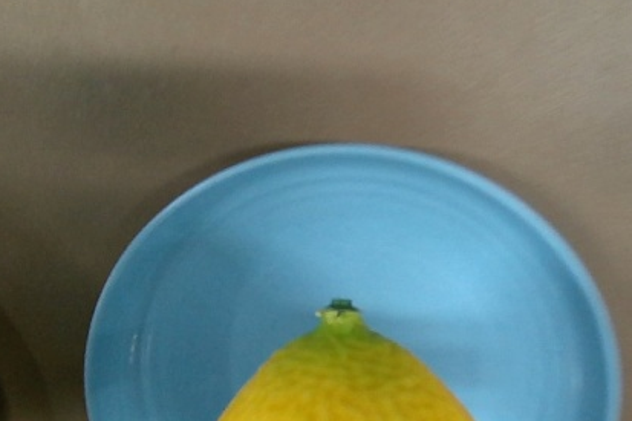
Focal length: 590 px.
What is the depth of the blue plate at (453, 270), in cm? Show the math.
Actual span ≈ 18.7 cm
Edge pixels: (90, 333), (610, 326)
Span in the image = √((610 − 90)² + (333 − 326)²) = 520 px
Distance = focal length × actual span ÷ span in the image = 590 × 18.7 ÷ 520 = 21.2 cm
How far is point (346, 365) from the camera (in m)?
0.11
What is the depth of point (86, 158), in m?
0.22
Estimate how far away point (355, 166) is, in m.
0.20
